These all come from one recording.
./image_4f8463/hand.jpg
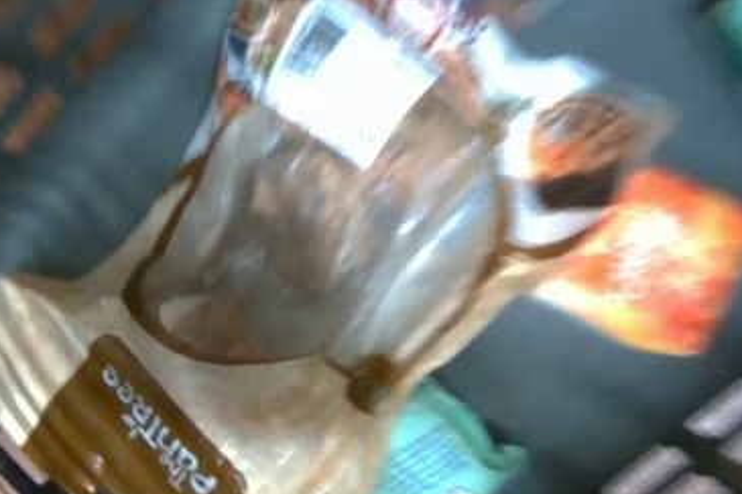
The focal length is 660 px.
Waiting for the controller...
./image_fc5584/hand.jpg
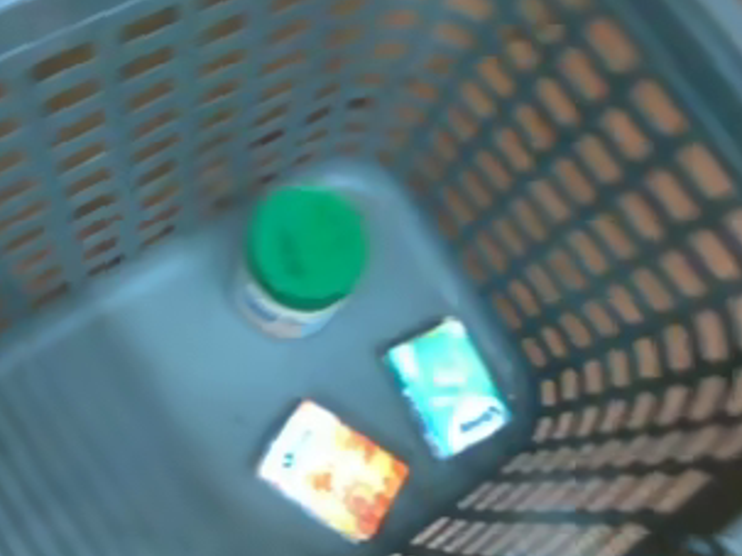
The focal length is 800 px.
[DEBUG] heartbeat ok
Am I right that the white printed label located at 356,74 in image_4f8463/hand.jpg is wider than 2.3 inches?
no
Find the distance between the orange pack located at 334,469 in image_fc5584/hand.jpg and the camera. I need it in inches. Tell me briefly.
18.1 inches from the camera.
